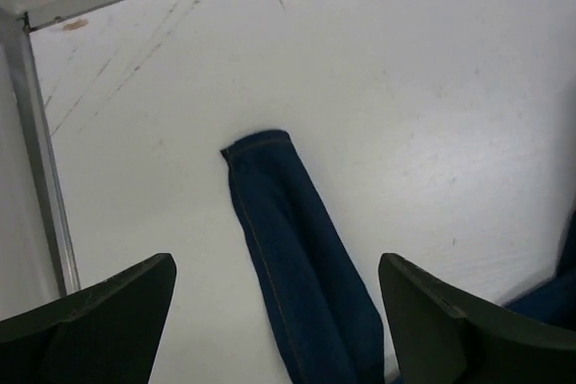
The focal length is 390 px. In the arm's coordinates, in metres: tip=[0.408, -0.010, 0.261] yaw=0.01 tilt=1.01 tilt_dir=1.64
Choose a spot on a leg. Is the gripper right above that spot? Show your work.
Leg: pixel (294, 265)
Going straight down, the gripper lands at: (306, 266)
Gap right in the image: about -0.011 m
Gap up in the image: about 0.001 m
Image right, in the arm's axes = (cos(yaw), sin(yaw)) = (cos(0.01), sin(0.01)) = (1.000, 0.010)
Image up, in the arm's axes = (-sin(yaw), cos(yaw)) = (-0.010, 1.000)
Move = gap right * image right + gap up * image up = -0.011 * (1.000, 0.010) + 0.001 * (-0.010, 1.000) = (-0.011, 0.001) m
New position = tip + move = (0.408, -0.010) + (-0.011, 0.001) = (0.397, -0.009) m
Length of the move = sqrt((-0.011)^2 + 0.001^2) = 0.011 m
Lined up (within 0.02 m)? 0.011 < 0.02, so yes
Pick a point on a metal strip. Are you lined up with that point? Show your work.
Metal strip: pixel (41, 165)
Going straight down, the gripper lands at: (306, 266)
Gap right in the image: about -0.303 m
Gap up in the image: about 0.117 m
Image right, in the arm's axes = (cos(yaw), sin(yaw)) = (cos(0.01), sin(0.01)) = (1.000, 0.010)
Image up, in the arm's axes = (-sin(yaw), cos(yaw)) = (-0.010, 1.000)
Move = gap right * image right + gap up * image up = -0.303 * (1.000, 0.010) + 0.117 * (-0.010, 1.000) = (-0.304, 0.114) m
New position = tip + move = (0.408, -0.010) + (-0.304, 0.114) = (0.104, 0.104) m
Length of the move = sqrt((-0.304)^2 + 0.114^2) = 0.325 m
Lined up (within 0.02 m)? 0.325 >= 0.02, so no
